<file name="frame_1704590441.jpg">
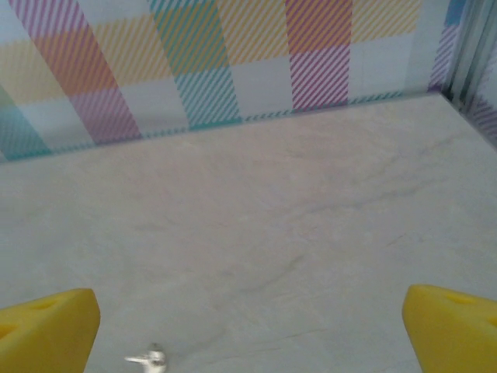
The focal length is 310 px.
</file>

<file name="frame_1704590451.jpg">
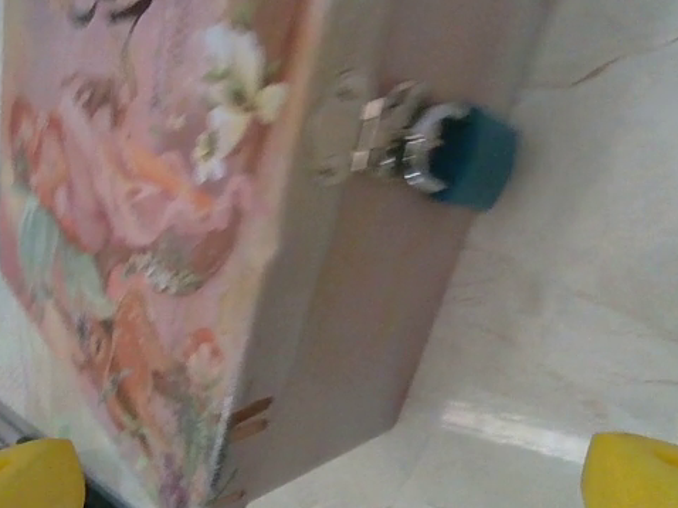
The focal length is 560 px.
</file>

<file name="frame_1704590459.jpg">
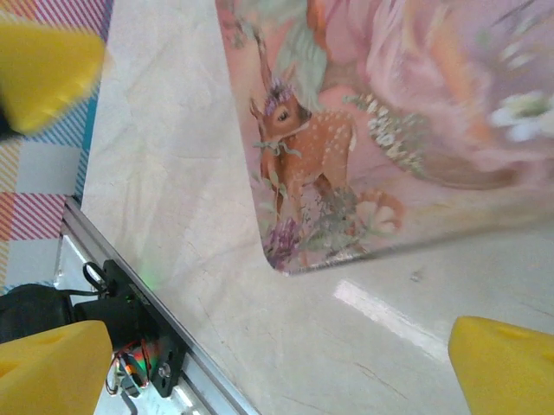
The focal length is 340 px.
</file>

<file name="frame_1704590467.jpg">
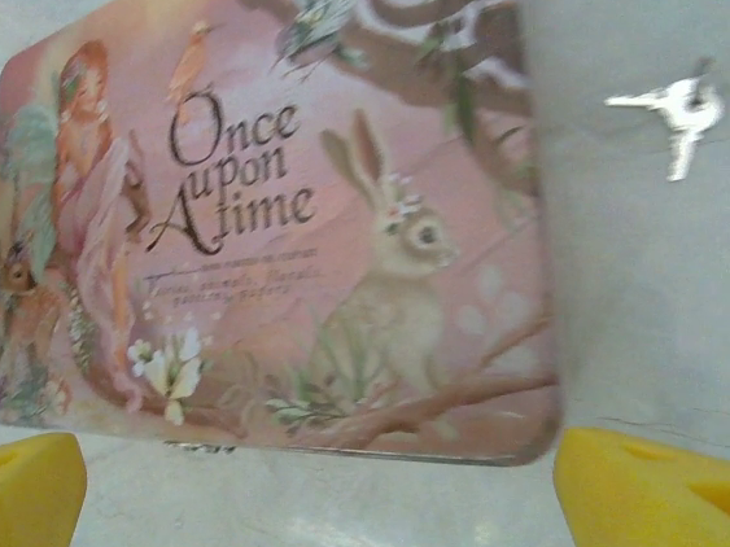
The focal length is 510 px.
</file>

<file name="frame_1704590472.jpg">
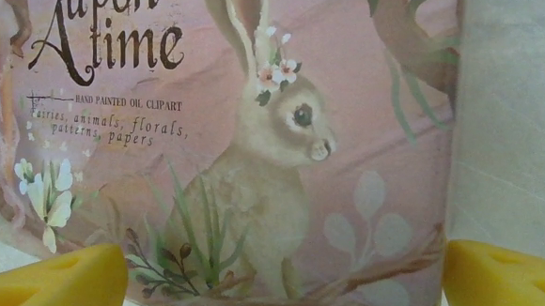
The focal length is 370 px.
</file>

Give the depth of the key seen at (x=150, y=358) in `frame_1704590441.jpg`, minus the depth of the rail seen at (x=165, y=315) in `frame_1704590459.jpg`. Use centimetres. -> -12.5 cm
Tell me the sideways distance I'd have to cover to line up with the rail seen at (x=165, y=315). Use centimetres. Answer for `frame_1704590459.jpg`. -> Left 12.1 cm
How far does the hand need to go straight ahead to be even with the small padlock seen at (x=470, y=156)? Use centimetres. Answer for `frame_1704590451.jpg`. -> Roughly 6.6 cm
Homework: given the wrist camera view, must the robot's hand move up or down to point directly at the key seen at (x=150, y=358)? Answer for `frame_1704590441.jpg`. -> Down
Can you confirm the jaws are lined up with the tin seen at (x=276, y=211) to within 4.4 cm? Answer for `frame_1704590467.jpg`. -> Yes
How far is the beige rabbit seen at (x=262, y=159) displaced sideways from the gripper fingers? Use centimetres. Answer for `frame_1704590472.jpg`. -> Left 0.5 cm
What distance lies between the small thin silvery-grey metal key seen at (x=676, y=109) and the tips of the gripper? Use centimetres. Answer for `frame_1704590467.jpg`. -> Roughly 18.0 cm
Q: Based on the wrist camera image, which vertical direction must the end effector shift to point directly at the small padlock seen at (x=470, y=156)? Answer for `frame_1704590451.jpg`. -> Up
